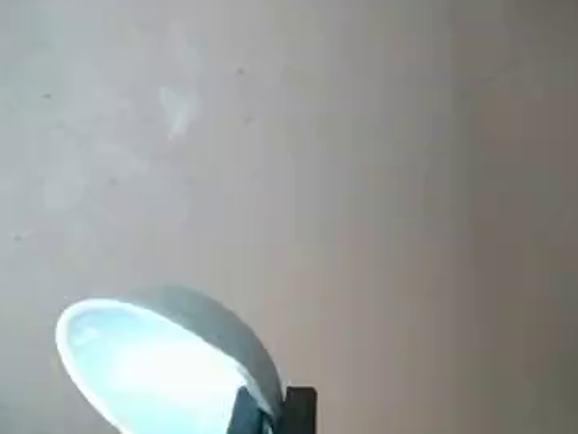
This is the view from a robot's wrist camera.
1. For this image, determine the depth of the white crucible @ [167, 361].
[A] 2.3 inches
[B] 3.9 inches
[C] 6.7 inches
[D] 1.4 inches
C
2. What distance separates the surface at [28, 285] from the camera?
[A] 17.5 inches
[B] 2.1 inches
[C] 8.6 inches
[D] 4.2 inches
A
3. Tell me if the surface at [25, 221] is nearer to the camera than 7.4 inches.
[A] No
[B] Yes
A
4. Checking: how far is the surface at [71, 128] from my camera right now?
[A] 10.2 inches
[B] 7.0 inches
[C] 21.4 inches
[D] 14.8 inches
D
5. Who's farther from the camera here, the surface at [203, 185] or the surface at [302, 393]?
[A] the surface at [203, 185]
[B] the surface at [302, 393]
A
